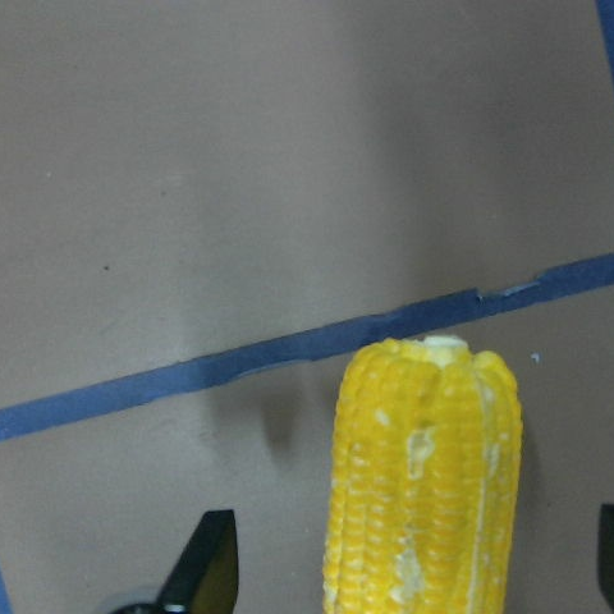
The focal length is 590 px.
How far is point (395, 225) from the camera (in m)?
0.184
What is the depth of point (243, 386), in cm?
18.7
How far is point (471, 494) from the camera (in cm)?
14.7
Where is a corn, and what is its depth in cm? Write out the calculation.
Location: (427, 418)
Edge pixels: (333, 470), (517, 485)
Size in pixels = √((517 - 333)² + (485 - 470)²) = 185 px
Actual size ≈ 4.9 cm
Distance from the camera = focal length × actual size / size in pixels = 590 × 4.9 / 185 = 15.6 cm
